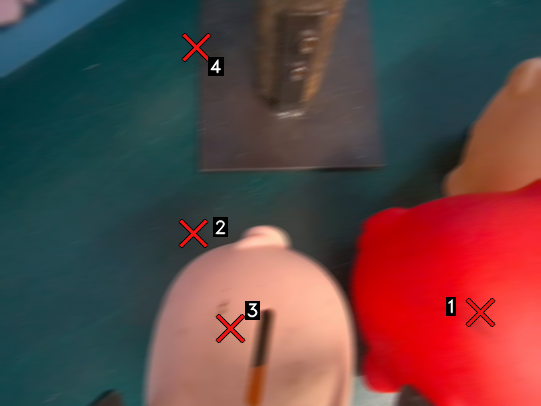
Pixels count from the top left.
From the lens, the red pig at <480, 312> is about 0.11 m away.
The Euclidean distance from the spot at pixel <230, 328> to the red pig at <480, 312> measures 0.10 m.
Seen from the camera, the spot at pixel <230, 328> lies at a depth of 0.09 m.
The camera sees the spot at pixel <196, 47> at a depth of 0.23 m.
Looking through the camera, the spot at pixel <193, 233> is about 0.20 m away.
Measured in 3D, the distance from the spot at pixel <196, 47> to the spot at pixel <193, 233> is 0.15 m.
